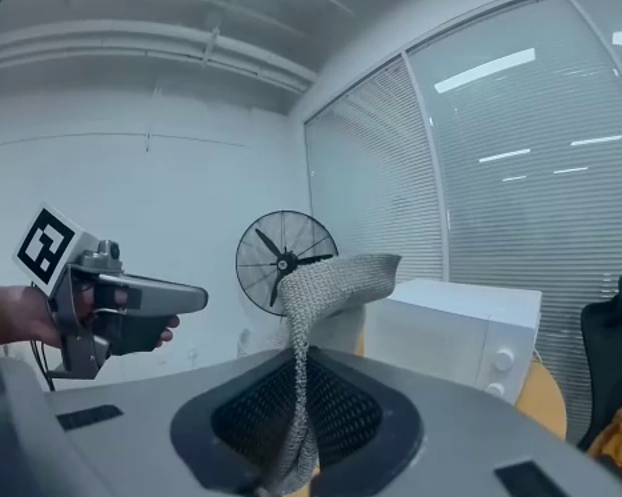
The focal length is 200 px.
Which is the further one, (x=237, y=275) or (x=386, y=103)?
(x=237, y=275)

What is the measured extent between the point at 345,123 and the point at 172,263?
1.70 meters

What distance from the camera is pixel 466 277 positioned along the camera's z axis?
862mm

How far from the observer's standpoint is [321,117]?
163.4cm

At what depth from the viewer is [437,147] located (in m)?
0.93

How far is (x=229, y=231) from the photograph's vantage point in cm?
156.4

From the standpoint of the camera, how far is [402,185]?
3.699ft

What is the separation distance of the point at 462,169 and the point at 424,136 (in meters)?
0.30

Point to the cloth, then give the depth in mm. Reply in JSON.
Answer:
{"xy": [320, 289], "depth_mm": 112}

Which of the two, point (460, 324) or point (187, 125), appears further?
point (187, 125)

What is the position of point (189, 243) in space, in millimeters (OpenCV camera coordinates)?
(-917, -41, 1378)

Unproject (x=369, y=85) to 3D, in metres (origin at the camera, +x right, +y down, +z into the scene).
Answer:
(0.436, -1.179, 1.208)

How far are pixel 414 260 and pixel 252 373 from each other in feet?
3.94

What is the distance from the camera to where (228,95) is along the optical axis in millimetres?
1578

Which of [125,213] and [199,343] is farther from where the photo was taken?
[199,343]

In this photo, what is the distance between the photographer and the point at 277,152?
6.089 feet

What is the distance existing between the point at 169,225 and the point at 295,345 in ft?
5.24

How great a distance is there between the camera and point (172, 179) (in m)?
1.31
